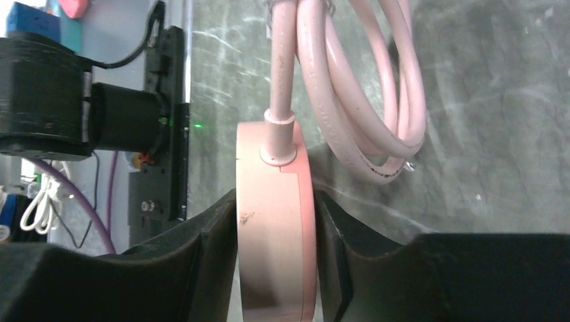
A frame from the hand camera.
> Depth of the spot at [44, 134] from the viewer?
20.2 cm
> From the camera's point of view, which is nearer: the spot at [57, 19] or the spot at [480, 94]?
the spot at [480, 94]
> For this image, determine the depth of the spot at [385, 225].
15.7 cm
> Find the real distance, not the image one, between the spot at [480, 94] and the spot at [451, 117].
1.5 cm
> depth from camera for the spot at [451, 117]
13.9 cm
